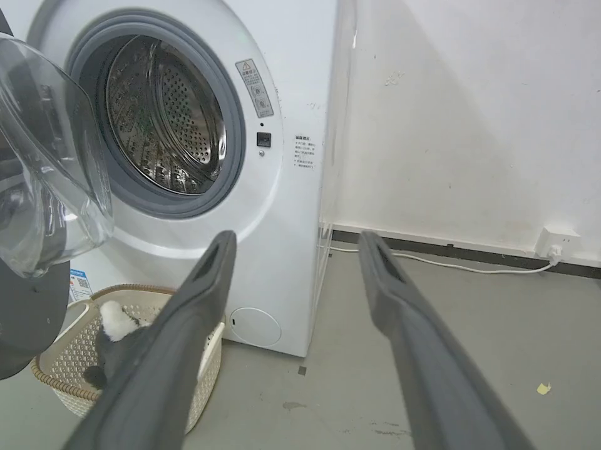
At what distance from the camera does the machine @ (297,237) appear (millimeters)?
I'd say 517mm.

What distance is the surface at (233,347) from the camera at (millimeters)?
About 705mm from the camera.

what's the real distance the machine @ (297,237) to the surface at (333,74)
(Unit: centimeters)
About 25.2cm apart.

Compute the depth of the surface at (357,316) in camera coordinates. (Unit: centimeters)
The surface at (357,316) sits about 81.9cm away.

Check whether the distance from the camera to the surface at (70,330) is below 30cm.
No

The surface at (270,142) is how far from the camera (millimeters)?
Maybe 469mm.

